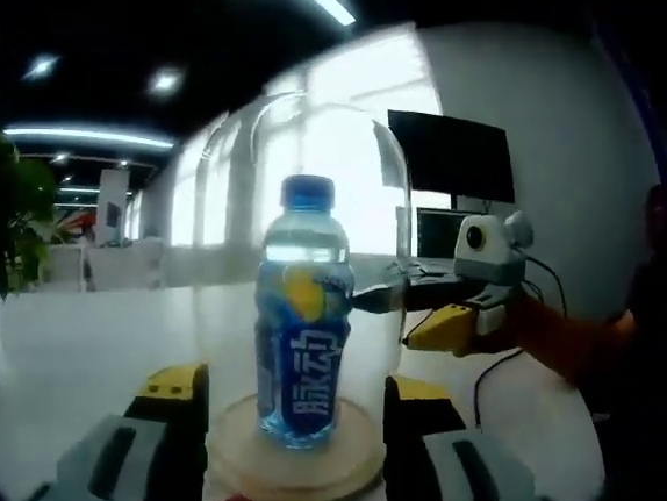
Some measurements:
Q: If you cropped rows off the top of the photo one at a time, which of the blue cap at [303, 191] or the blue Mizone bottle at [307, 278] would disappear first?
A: the blue cap
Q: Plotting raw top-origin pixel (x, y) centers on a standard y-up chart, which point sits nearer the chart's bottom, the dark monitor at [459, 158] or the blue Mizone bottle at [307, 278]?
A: the dark monitor
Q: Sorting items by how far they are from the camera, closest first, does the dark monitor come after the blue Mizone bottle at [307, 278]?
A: yes
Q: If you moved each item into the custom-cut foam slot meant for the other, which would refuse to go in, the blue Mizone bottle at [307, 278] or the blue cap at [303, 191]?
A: the blue Mizone bottle
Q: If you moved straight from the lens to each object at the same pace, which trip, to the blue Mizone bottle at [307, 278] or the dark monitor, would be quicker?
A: the blue Mizone bottle
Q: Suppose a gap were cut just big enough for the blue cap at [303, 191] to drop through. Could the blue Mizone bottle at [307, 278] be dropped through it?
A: no
